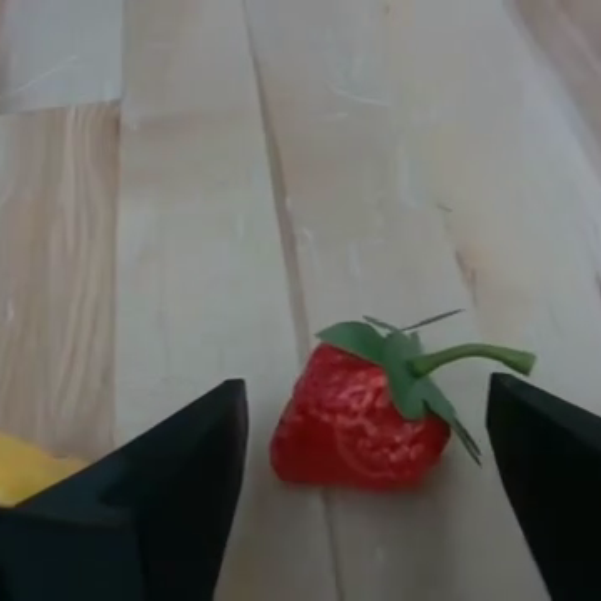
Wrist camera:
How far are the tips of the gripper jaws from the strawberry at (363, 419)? approximately 0.6 inches
